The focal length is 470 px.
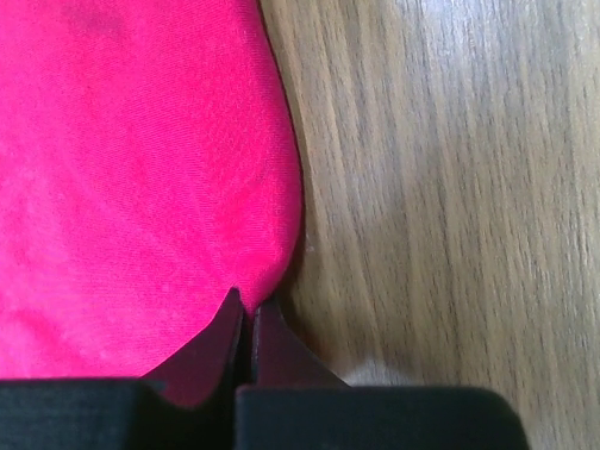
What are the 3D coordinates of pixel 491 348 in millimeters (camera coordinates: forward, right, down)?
(122, 49, 32)

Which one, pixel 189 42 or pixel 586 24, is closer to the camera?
pixel 586 24

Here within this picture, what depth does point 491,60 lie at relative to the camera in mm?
110

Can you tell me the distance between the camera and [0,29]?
17.3 cm

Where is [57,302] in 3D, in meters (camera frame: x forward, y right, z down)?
(0.186, -0.101, 0.032)

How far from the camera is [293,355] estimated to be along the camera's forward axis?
90 mm

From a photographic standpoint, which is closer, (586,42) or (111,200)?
(586,42)

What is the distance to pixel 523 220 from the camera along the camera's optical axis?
113mm

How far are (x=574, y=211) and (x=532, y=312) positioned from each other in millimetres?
26

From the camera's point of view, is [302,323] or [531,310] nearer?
[531,310]

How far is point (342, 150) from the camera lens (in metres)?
0.131

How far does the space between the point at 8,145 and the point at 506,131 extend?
0.600ft

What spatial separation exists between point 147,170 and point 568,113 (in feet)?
0.392

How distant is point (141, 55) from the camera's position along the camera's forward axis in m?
0.145

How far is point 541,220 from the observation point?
0.365 feet

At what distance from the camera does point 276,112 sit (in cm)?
13.2

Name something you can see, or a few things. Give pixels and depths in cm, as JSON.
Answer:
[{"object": "t-shirt", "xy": [81, 150], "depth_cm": 16.4}]

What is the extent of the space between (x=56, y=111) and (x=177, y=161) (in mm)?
59
